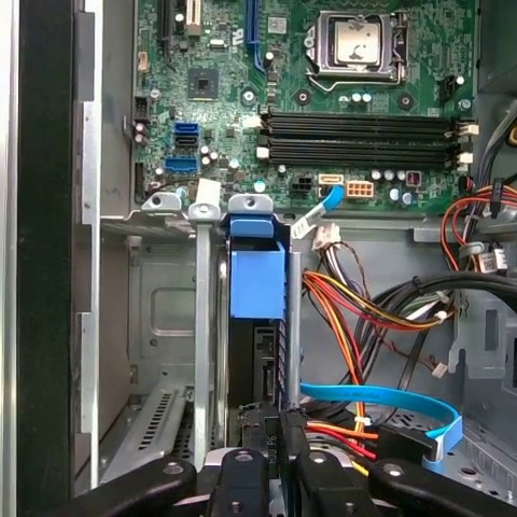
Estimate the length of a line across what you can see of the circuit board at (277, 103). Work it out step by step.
True span ≈ 24.5 cm
Edges: (138, 101), (472, 107)
Span in the image = √((472 - 138)² + (107 - 101)²) = 334 px
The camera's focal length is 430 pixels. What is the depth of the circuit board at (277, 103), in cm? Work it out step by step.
Distance from the camera = focal length × true span / span in the image = 430 × 24.5 / 334 = 31.5 cm
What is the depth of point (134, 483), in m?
0.100
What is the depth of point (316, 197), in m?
0.313
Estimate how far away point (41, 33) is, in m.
0.149
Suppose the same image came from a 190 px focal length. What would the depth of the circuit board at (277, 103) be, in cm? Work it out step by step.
Distance from the camera = focal length × true span / span in the image = 190 × 24.5 / 334 = 13.9 cm
